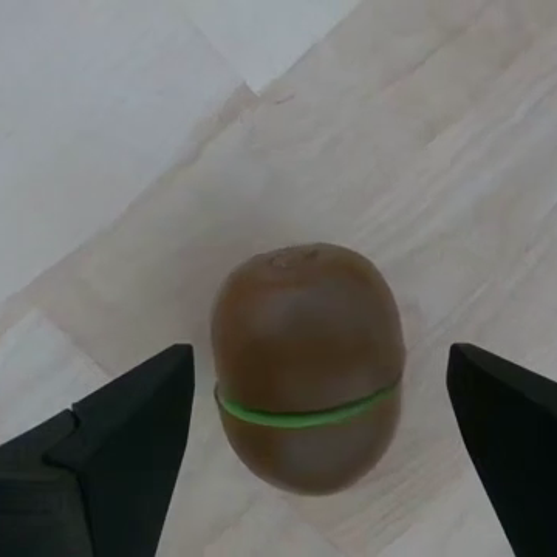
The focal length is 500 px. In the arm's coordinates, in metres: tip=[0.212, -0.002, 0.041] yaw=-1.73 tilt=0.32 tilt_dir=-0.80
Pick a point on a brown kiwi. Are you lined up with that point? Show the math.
Brown kiwi: pixel (308, 386)
Going straight down, the gripper lands at: (317, 362)
Offset right in the picture: about -0.002 m
Offset up in the picture: about -0.005 m
Picture right, in the arm's axes = (cos(yaw), sin(yaw)) = (cos(-1.73), sin(-1.73)) = (-0.159, -0.987)
Picture up, in the arm's axes = (-sin(yaw), cos(yaw)) = (0.987, -0.159)
Move = offset right * picture right + offset up * picture up = -0.002 * (-0.159, -0.987) + (-0.005) * (0.987, -0.159) = (-0.005, 0.003) m
New position = tip + move = (0.212, -0.002) + (-0.005, 0.003) = (0.207, 0.001) m
Length of the move = sqrt((-0.005)^2 + 0.003^2) = 0.006 m
Lined up (within 0.02 m)? 0.006 < 0.02, so yes
